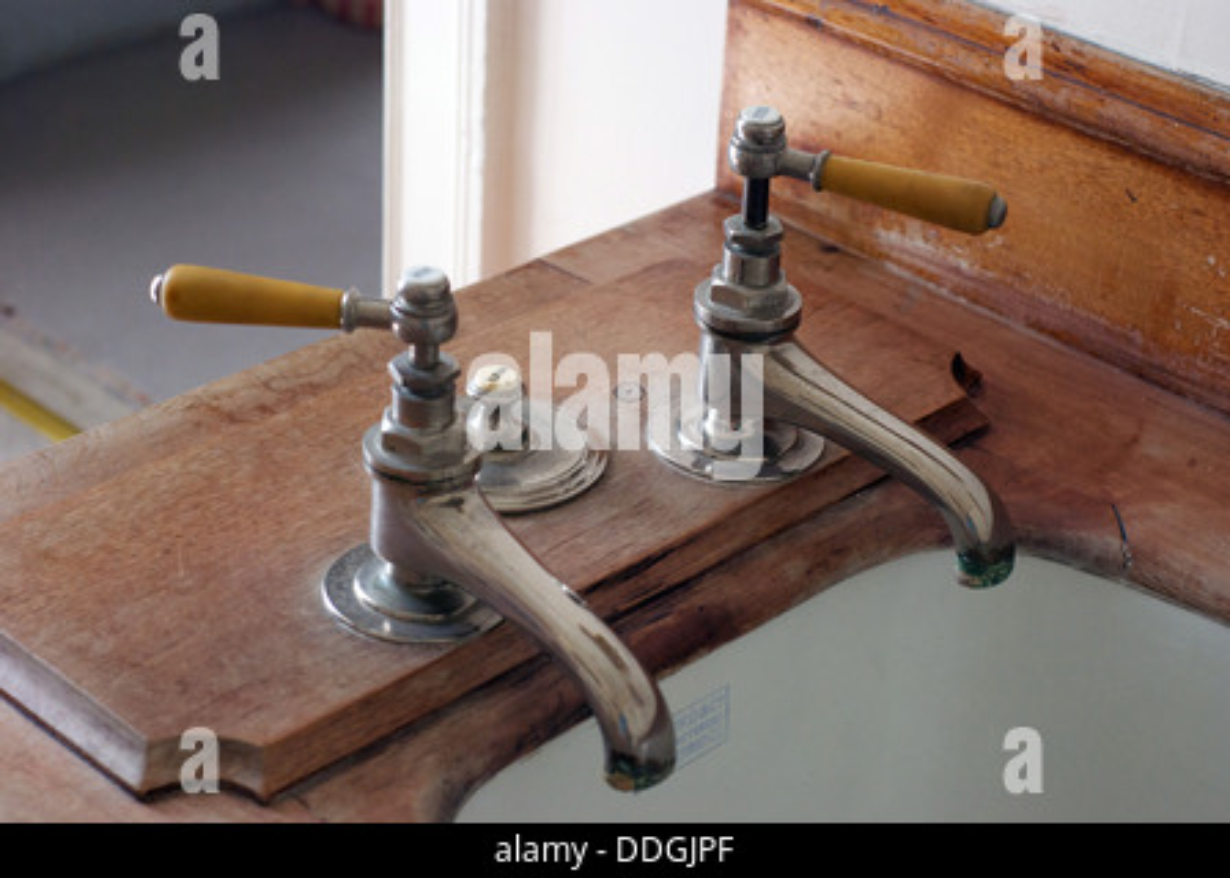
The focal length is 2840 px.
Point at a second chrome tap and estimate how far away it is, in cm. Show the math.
Location: (794, 382)
Opposite edges: (739, 119), (970, 585)
Size in the image = sqrt((970 - 739)**2 + (585 - 119)**2) = 520 px
Actual size ~ 18.2 cm
Depth = focal length * actual size / size in the image = 2840 * 18.2 / 520 = 99.4 cm
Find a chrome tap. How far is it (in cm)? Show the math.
Location: (446, 514)
Opposite edges: (193, 267), (649, 783)
Size in the image = sqrt((649 - 193)**2 + (783 - 267)**2) = 689 px
Actual size ~ 21.8 cm
Depth = focal length * actual size / size in the image = 2840 * 21.8 / 689 = 89.9 cm
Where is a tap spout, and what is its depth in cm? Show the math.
Location: (534, 607)
Opposite edges: (374, 473), (674, 755)
Size in the image = sqrt((674 - 374)**2 + (755 - 473)**2) = 412 px
Actual size ~ 12.8 cm
Depth = focal length * actual size / size in the image = 2840 * 12.8 / 412 = 88.2 cm
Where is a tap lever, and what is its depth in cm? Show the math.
Location: (855, 179)
Opposite edges: (731, 149), (1006, 215)
Size in the image = sqrt((1006 - 731)**2 + (215 - 149)**2) = 283 px
Actual size ~ 9.6 cm
Depth = focal length * actual size / size in the image = 2840 * 9.6 / 283 = 96.3 cm
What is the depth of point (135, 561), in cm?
94.9
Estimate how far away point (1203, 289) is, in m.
1.078
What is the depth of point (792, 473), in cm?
102.2
